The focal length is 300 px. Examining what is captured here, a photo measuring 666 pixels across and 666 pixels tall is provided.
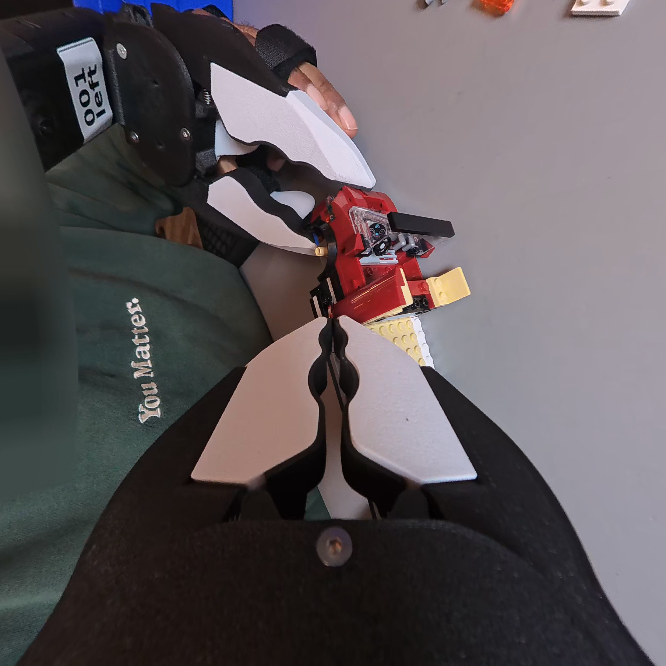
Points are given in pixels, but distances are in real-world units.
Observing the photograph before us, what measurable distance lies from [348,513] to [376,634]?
0.929ft

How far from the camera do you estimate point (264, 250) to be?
0.32 m

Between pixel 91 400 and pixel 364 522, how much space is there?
0.896 feet

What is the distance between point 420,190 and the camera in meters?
0.17

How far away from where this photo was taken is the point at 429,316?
182 mm

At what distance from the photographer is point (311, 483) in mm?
75

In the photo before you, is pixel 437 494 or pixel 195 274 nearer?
pixel 437 494

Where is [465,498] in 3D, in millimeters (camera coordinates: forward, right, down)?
(59, 27, 34)

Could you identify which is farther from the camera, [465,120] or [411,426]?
[465,120]

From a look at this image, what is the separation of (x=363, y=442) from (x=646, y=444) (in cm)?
12.9

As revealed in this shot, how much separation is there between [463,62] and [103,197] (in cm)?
38.0

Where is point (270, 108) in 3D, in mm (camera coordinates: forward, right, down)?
(144, -30, -107)

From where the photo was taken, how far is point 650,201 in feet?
0.35

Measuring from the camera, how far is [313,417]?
0.254 feet

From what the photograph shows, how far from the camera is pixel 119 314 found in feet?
0.92

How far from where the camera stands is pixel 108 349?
0.26m

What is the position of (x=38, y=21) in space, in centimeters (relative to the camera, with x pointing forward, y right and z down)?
(13.3, -12.9, -13.6)

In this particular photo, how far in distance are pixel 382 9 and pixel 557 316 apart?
194mm

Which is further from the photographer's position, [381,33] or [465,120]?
[381,33]

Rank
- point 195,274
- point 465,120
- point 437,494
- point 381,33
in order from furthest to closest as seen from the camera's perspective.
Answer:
1. point 195,274
2. point 381,33
3. point 465,120
4. point 437,494

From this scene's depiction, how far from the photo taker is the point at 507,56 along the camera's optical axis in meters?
0.13

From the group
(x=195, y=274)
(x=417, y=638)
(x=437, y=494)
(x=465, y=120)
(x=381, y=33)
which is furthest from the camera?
(x=195, y=274)

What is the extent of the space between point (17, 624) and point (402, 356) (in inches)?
11.27
